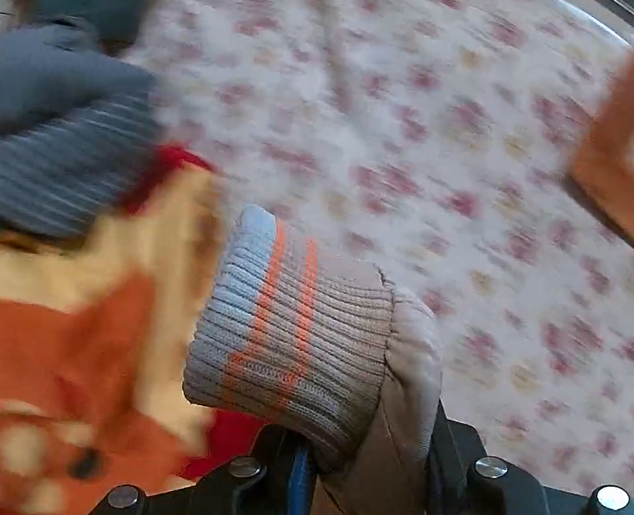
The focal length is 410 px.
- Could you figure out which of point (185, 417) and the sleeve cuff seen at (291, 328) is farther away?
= point (185, 417)
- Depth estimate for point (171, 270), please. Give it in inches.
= 13.0
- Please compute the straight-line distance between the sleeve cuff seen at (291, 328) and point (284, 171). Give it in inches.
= 14.0
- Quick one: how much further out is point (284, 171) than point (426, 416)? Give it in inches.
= 13.5
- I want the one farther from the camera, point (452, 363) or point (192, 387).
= point (452, 363)
